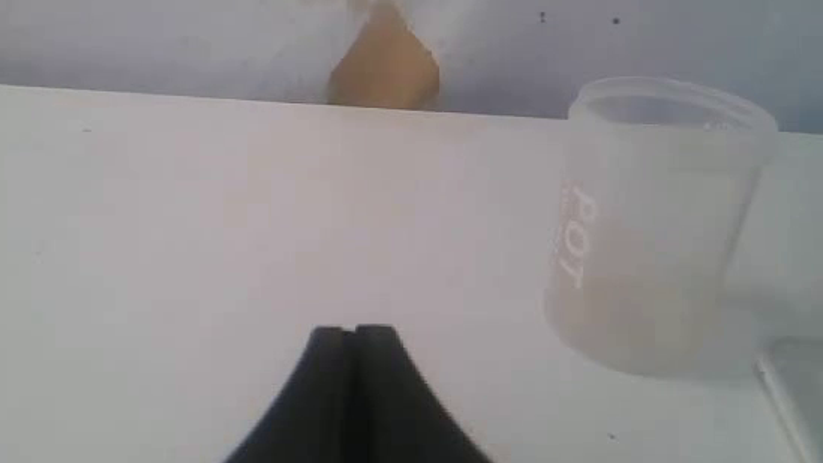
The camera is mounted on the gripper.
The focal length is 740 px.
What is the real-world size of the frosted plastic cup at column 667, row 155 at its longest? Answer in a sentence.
The maximum extent of the frosted plastic cup at column 667, row 155 is roughly 152 mm.

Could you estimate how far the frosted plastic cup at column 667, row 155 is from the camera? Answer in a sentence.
The photo places the frosted plastic cup at column 667, row 155 at a depth of 338 mm.

